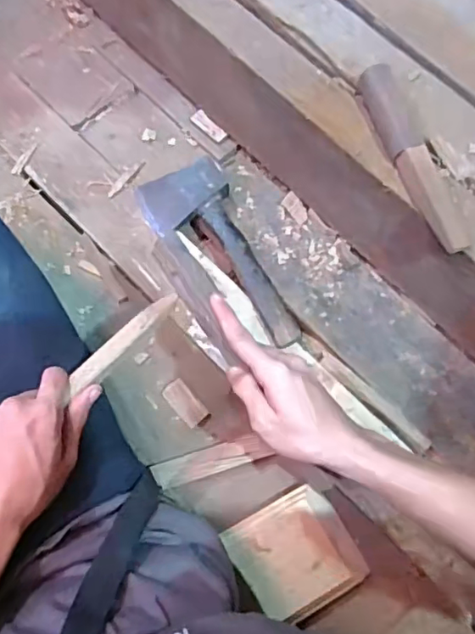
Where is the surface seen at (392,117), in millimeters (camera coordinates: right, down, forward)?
(159, -206, 596)

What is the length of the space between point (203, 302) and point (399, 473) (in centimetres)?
20.7

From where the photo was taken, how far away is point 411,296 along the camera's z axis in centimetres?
68.6

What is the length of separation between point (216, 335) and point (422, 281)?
29.2 cm

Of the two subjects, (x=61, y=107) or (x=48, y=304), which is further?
(x=61, y=107)

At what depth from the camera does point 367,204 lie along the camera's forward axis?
64.8 centimetres

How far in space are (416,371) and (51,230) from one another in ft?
1.561

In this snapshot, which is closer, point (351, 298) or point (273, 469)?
point (273, 469)

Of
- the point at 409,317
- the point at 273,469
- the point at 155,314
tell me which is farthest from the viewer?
the point at 409,317

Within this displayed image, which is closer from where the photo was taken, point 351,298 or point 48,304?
point 48,304

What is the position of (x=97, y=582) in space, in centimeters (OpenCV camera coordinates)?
(-9.5, 18.0, 37.5)

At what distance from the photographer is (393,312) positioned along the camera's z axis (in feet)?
2.265

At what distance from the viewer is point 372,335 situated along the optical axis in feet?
2.223

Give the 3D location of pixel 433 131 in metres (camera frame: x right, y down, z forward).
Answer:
(0.211, -0.201, 0.625)

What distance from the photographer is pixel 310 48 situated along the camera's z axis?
0.665 m

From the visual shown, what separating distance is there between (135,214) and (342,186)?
25.5cm

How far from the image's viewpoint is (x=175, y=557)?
1.408 feet

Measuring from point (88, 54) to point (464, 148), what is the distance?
0.522m

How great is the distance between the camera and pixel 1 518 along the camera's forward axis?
0.371 meters

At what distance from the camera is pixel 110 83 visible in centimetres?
77.8

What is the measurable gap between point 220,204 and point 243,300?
0.406 ft

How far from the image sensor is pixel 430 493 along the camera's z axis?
42.9 centimetres

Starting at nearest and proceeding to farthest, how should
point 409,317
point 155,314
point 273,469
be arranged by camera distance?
point 155,314 < point 273,469 < point 409,317
